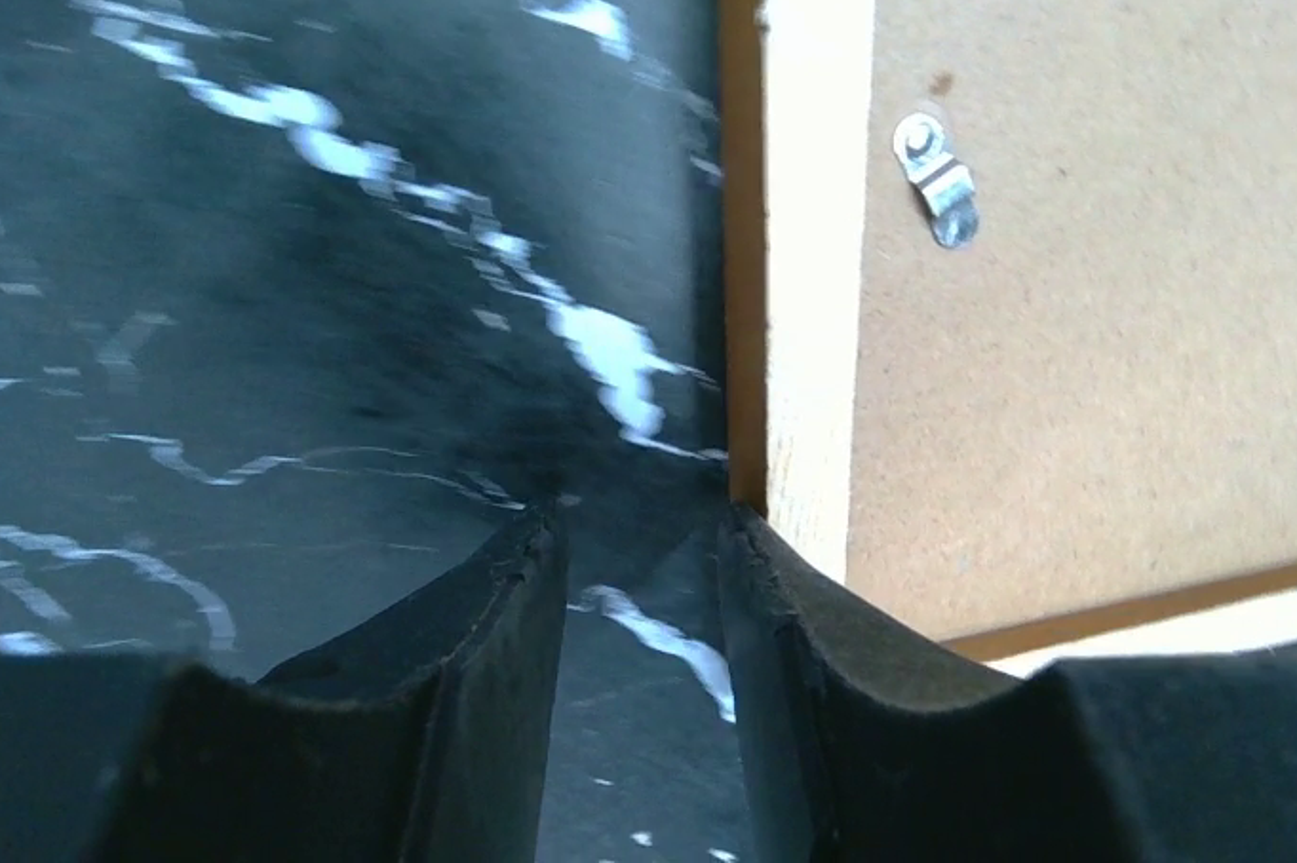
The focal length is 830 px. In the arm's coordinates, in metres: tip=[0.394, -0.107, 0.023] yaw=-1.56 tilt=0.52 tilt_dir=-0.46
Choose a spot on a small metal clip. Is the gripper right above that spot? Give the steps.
Small metal clip: at (938, 177)
Where the gripper would land: (634, 501)
Offset right in the image ≈ 0.051 m
Offset up in the image ≈ 0.057 m
Image right, in the arm's axes = (cos(yaw), sin(yaw)) = (cos(-1.56), sin(-1.56)) = (0.011, -1.000)
Image up, in the arm's axes = (-sin(yaw), cos(yaw)) = (1.000, 0.011)
Move = offset right × image right + offset up × image up = 0.051 × (0.011, -1.000) + 0.057 × (1.000, 0.011) = (0.058, -0.050) m
Target = tip + move = (0.394, -0.107) + (0.058, -0.050) = (0.452, -0.157) m
Distance to move = √(0.058² + (-0.050)²) = 0.077 m
Lined up (within 0.02 m)? 0.077 ≥ 0.02, so no
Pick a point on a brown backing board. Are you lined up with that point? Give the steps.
Brown backing board: at (1168, 377)
Where the gripper would land: (634, 501)
Offset right in the image ≈ 0.110 m
Offset up in the image ≈ 0.017 m
Image right, in the arm's axes = (cos(yaw), sin(yaw)) = (cos(-1.56), sin(-1.56)) = (0.011, -1.000)
Image up, in the arm's axes = (-sin(yaw), cos(yaw)) = (1.000, 0.011)
Move = offset right × image right + offset up × image up = 0.110 × (0.011, -1.000) + 0.017 × (1.000, 0.011) = (0.018, -0.110) m
Target = tip + move = (0.394, -0.107) + (0.018, -0.110) = (0.412, -0.217) m
Distance to move = √(0.018² + (-0.110)²) = 0.111 m
Lined up (within 0.02 m)? 0.111 ≥ 0.02, so no
